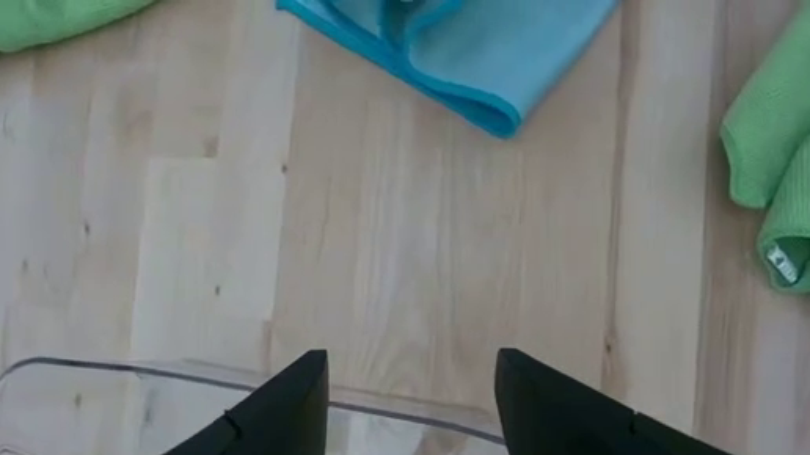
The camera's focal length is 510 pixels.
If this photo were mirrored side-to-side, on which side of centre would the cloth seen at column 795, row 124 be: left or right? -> left
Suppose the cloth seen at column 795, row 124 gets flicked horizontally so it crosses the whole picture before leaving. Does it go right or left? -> left
